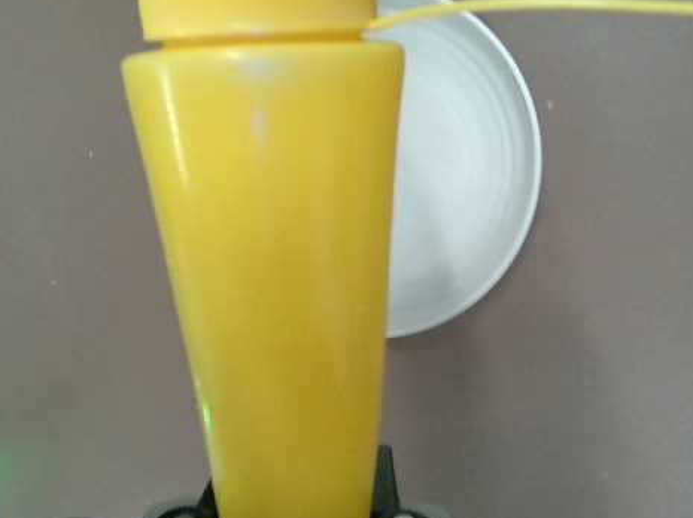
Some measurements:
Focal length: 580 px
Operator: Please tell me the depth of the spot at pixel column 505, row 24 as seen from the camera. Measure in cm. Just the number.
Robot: 31.1
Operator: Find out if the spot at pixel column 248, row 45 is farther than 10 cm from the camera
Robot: no
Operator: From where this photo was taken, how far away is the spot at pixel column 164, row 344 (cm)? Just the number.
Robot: 42.8
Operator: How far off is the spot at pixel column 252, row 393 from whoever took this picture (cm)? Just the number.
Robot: 9.2
